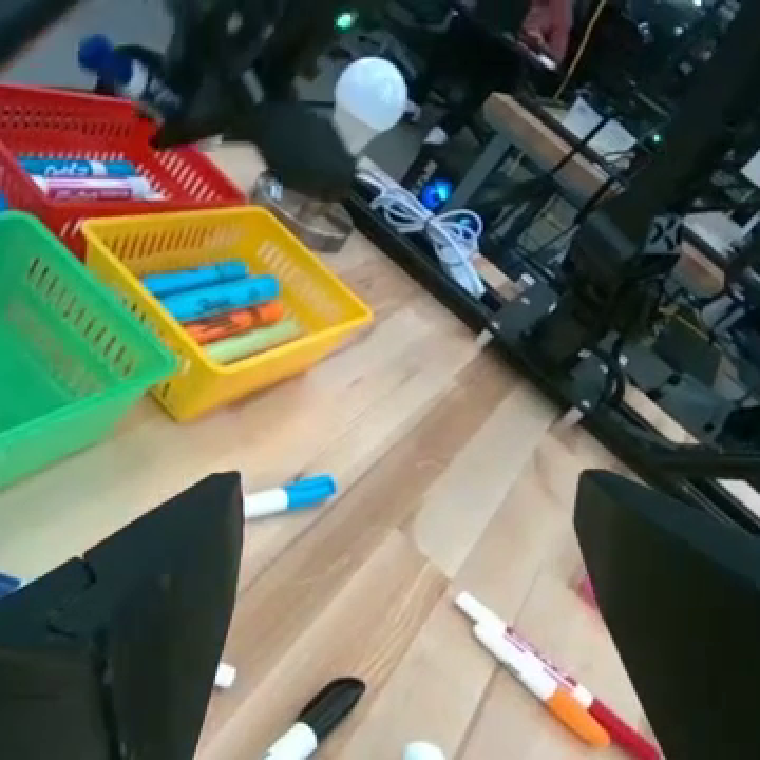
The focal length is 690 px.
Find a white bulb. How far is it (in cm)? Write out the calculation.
Position in the image: (368, 93)
Edges: (342, 72), (389, 129)
Size in the image = sqrt((389 - 342)^2 + (129 - 72)^2) = 74 px
True size ≈ 5.8 cm
Depth = focal length * true size / size in the image = 690 * 5.8 / 74 = 54.1 cm
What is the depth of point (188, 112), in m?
0.381
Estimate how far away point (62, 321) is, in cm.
32.6
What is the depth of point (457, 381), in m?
0.565
